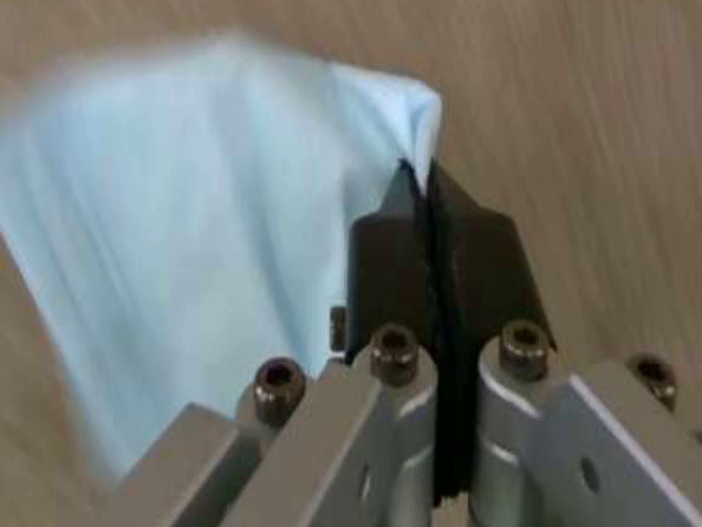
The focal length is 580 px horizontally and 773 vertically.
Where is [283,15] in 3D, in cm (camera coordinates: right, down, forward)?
(-1.9, -5.3, 15.9)

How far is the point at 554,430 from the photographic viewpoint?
0.083 meters

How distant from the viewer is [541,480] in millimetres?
88

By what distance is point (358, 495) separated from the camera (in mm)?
79

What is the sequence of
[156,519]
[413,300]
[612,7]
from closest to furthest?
1. [156,519]
2. [413,300]
3. [612,7]

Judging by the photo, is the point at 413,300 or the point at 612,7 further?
the point at 612,7

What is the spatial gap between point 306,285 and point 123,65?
0.233ft

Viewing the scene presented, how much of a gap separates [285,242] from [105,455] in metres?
0.075

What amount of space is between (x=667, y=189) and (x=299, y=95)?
0.100 m

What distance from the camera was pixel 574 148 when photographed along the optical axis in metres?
0.149

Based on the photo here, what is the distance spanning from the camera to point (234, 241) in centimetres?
16.8

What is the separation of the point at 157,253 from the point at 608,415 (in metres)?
0.133

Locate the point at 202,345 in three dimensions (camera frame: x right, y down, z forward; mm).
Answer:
(-44, 18, 174)

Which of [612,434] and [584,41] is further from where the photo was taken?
[584,41]

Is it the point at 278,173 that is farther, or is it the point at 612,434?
the point at 278,173

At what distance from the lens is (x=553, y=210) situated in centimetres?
15.0

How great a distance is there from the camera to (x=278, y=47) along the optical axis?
0.159 m

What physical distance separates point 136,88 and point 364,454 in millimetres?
121

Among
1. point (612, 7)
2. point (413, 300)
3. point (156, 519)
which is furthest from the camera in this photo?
point (612, 7)

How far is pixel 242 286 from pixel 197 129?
36 millimetres

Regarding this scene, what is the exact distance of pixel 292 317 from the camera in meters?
0.171

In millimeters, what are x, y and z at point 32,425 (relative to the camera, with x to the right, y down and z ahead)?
(-90, 34, 169)

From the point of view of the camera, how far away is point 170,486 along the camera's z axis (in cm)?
7.2
